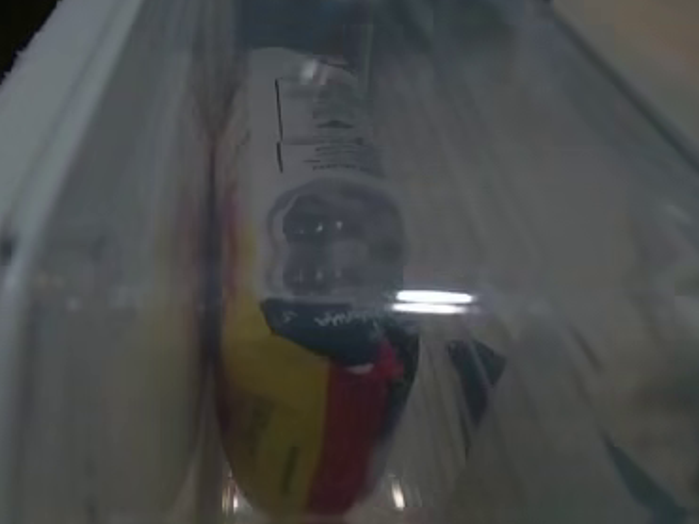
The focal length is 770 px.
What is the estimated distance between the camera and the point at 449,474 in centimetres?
10.4

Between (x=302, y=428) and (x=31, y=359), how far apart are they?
1.63 inches

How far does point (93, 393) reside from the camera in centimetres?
7.6

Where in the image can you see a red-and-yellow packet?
[309,349]

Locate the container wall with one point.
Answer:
[368, 257]

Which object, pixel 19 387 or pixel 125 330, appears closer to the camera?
pixel 19 387

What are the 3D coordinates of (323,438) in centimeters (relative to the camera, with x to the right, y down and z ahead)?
(-0.3, 2.3, 9.9)

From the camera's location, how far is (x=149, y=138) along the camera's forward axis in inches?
3.79

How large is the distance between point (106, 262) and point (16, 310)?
0.057ft

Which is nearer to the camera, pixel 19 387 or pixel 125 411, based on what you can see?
pixel 19 387

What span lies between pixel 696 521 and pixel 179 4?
0.11 metres

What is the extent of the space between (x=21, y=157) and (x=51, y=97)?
1.1 cm

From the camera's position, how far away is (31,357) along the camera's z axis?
65mm

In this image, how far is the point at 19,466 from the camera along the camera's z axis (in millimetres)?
64

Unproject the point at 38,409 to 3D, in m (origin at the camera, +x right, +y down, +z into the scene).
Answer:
(-0.028, 0.013, 0.067)

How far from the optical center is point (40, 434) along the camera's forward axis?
0.07m

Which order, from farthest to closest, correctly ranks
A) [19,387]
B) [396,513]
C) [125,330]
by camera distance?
[396,513], [125,330], [19,387]

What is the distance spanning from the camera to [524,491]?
106 millimetres

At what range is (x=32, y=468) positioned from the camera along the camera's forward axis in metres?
0.07
